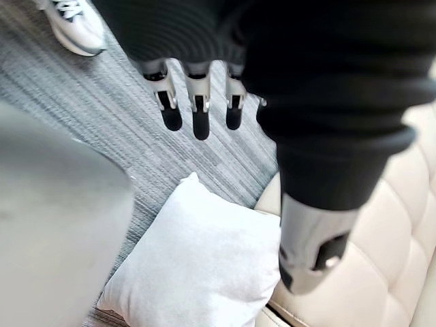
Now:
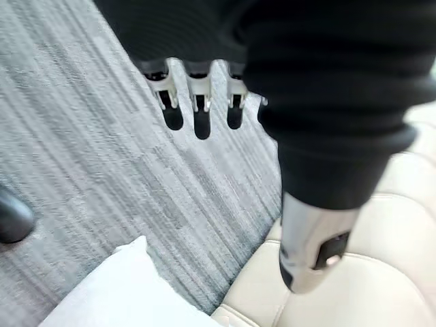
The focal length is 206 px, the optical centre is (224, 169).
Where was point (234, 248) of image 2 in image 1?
[257, 176]
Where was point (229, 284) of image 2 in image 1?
[256, 200]
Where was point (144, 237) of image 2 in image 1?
[195, 172]
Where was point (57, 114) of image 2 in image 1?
[121, 92]
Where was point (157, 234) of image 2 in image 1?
[202, 170]
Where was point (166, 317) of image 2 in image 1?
[224, 208]
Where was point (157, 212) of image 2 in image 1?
[199, 155]
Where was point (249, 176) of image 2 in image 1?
hidden
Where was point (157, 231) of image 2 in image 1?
[202, 169]
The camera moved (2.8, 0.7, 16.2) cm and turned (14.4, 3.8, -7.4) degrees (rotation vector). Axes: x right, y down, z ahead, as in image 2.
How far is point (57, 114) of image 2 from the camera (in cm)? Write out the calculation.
In image 1: (121, 92)
Lens distortion: small
Without the rotation = (121, 92) rotated by (-14.4, -3.8, 7.4) degrees = (118, 133)
Disparity in x = 118 - 57 = 61 px
Pixels from centre = 118 - 224 = -106 px
Depth = (focal length × move right - pixels from centre × move ahead) / disparity = (206 × 2.8 - (-106) × 16.2) / 61 = (576.8 - (-1717.2)) / 61 = 2294 / 61 = 37.6 cm
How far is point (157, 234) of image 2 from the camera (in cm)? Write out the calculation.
In image 1: (202, 170)
Lens distortion: small
Without the rotation = (202, 170) rotated by (-14.4, -3.8, 7.4) degrees = (184, 219)
Disparity in x = 184 - 157 = 27 px
Pixels from centre = 184 - 224 = -40 px
Depth = (focal length × move right - pixels from centre × move ahead) / disparity = (206 × 2.8 - (-40) × 16.2) / 27 = (576.8 - (-648)) / 27 = 1224.8 / 27 = 45.4 cm
